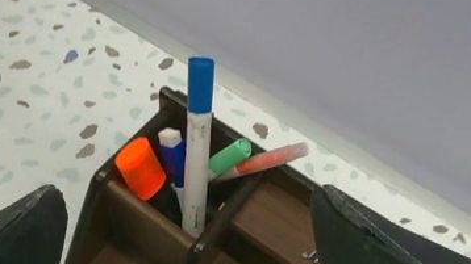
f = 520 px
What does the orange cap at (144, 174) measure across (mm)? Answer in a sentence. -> A grasp on the orange cap at (144, 174) requires a jaw opening of about 24 mm.
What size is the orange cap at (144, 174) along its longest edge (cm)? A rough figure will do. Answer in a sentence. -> Measured along its longest side, the orange cap at (144, 174) is about 4 cm.
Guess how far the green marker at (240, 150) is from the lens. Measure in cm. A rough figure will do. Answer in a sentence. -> The z-distance from the camera to the green marker at (240, 150) is 32 cm.
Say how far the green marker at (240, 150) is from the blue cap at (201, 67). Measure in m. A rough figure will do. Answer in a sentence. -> Measured in 3D, the distance from the green marker at (240, 150) to the blue cap at (201, 67) is 0.06 m.
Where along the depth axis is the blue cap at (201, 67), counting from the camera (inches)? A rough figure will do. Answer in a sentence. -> The distance between the lens and the blue cap at (201, 67) is 12 in.
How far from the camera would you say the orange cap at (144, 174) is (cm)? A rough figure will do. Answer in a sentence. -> From where the picture was taken, the orange cap at (144, 174) is about 32 cm away.
